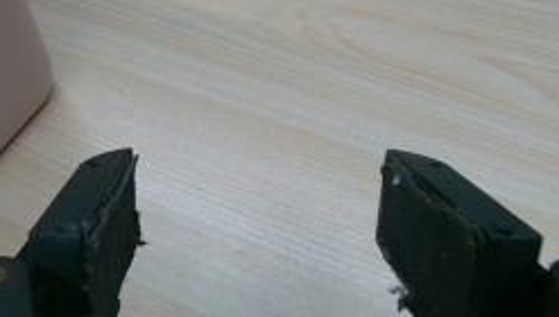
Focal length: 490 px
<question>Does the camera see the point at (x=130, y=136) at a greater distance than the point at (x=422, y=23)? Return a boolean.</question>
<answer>False</answer>
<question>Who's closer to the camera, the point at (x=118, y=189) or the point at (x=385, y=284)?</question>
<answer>The point at (x=118, y=189).</answer>
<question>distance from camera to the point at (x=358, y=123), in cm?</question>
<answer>19.9 cm.</answer>
